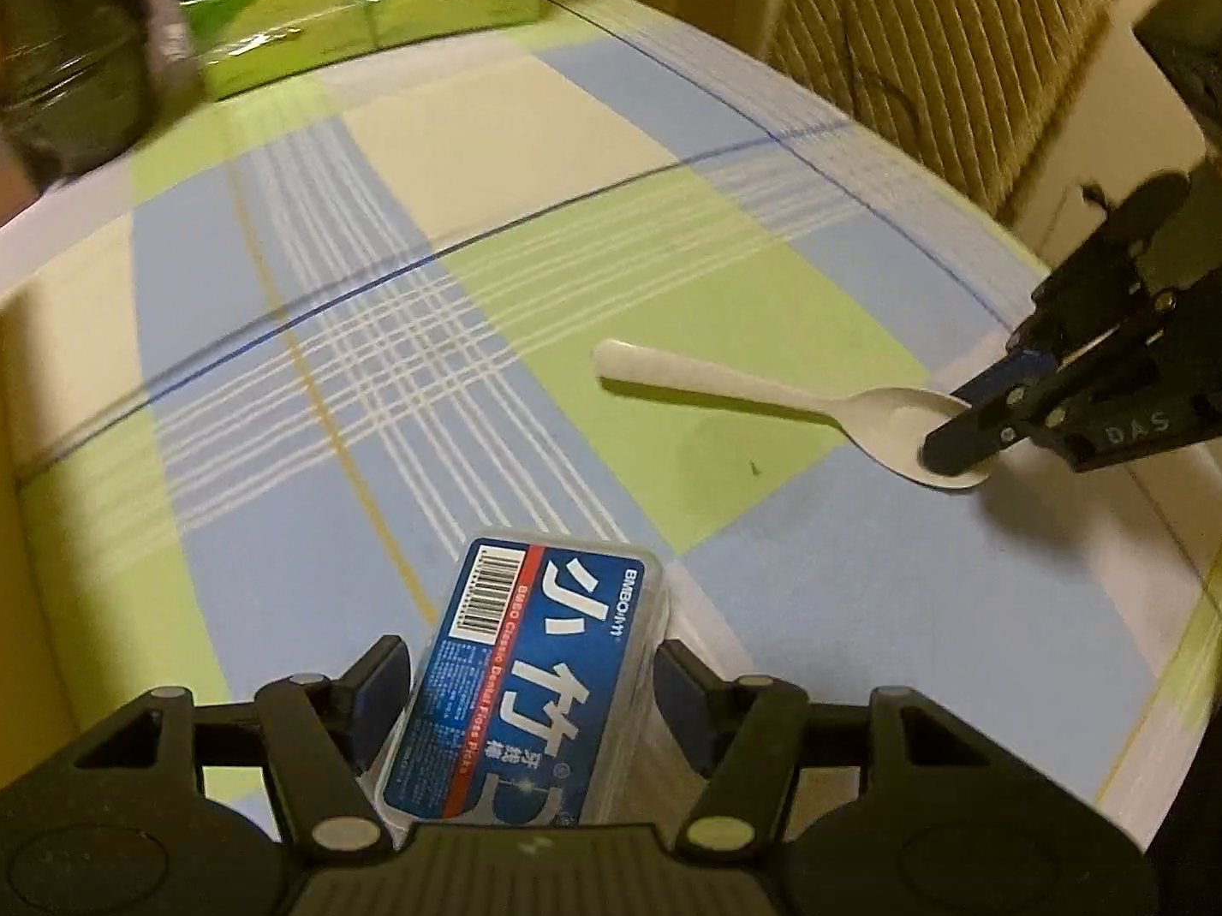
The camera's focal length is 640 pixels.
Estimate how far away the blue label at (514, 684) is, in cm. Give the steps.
Real size ≈ 4.4 cm
Edge pixels: (428, 659), (609, 712)
Size in pixels = √((609 − 428)² + (712 − 659)²) = 189 px
Distance from the camera = focal length × real size / size in pixels = 640 × 4.4 / 189 = 14.9 cm
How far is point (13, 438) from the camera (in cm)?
23.3
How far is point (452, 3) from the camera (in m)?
0.371
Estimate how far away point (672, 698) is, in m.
0.124
